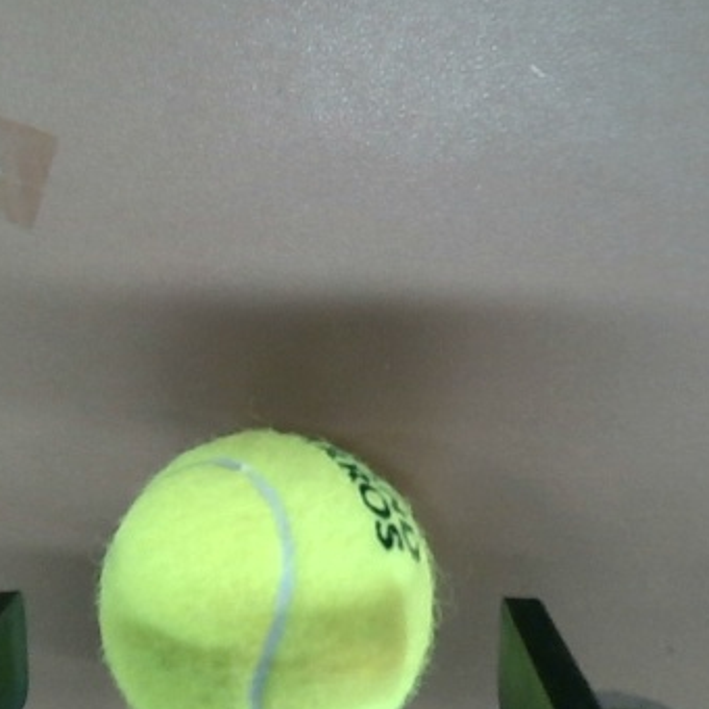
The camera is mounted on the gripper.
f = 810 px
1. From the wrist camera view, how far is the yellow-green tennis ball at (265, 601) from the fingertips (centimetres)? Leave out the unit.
1.8
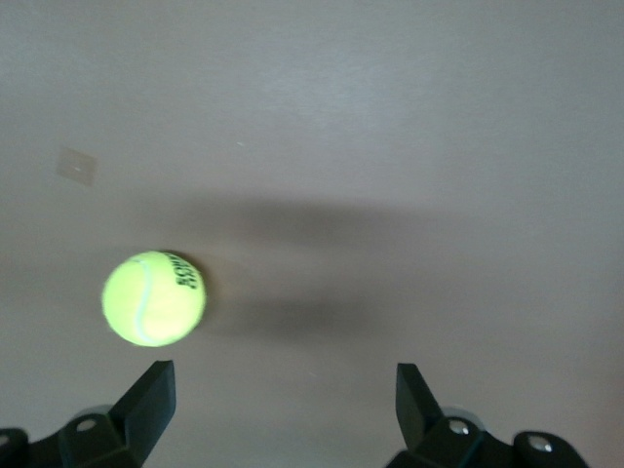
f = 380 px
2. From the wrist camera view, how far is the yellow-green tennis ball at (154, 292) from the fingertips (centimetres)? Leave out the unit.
13.5
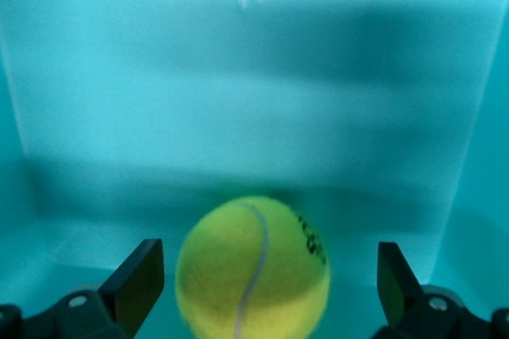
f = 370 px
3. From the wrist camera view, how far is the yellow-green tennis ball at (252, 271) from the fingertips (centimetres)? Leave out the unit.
2.3
